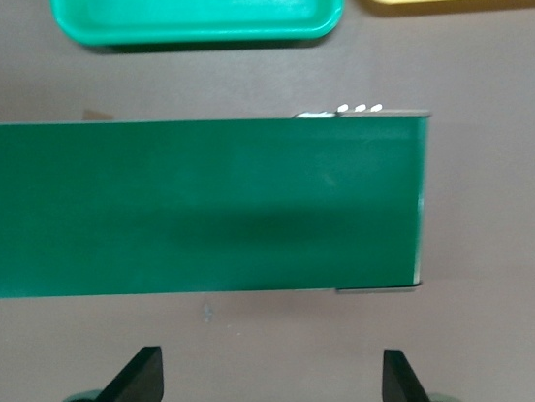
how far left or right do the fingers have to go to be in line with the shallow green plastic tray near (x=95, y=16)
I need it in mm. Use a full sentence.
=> The arm's lateral step to align the jaws with the shallow green plastic tray near (x=95, y=16) is 178 millimetres left.
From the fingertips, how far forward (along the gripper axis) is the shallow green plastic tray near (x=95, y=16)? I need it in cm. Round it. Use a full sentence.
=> The along-axis distance from the fingertips to the shallow green plastic tray near (x=95, y=16) works out to 21 centimetres.
